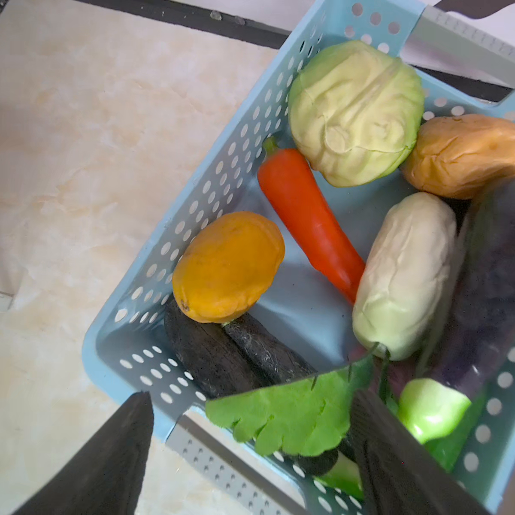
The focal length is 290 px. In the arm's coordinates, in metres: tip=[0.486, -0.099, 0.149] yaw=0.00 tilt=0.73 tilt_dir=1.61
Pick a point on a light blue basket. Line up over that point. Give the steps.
Light blue basket: at (304, 312)
Spot straight below the gripper: (249, 366)
Offset right in the picture ≈ 0.044 m
Offset up in the picture ≈ 0.035 m
Picture right, in the arm's axes = (cos(yaw), sin(yaw)) = (cos(0.00), sin(0.00)) = (1.000, 0.000)
Picture up, in the arm's axes = (-sin(yaw), cos(yaw)) = (0.000, 1.000)
Move = offset right * picture right + offset up * picture up = 0.044 * (1.000, 0.000) + 0.035 * (0.000, 1.000) = (0.044, 0.035) m
Target = tip + move = (0.486, -0.099) + (0.044, 0.035) = (0.530, -0.064) m
Distance to move = sqrt(0.044^2 + 0.035^2) = 0.056 m
Lined up before the move (within 0.02 m)? 0.056 >= 0.02, so no
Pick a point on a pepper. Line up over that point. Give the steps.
Pepper: at (287, 183)
Spot straight below the gripper: (249, 366)
Offset right in the picture ≈ 0.030 m
Offset up in the picture ≈ 0.121 m
Picture right, in the arm's axes = (cos(yaw), sin(yaw)) = (cos(0.00), sin(0.00)) = (1.000, 0.000)
Picture up, in the arm's axes = (-sin(yaw), cos(yaw)) = (0.000, 1.000)
Move = offset right * picture right + offset up * picture up = 0.030 * (1.000, 0.000) + 0.121 * (0.000, 1.000) = (0.030, 0.121) m
Target = tip + move = (0.486, -0.099) + (0.030, 0.121) = (0.516, 0.022) m
Distance to move = sqrt(0.030^2 + 0.121^2) = 0.125 m
Lined up before the move (within 0.02 m)? 0.125 >= 0.02, so no
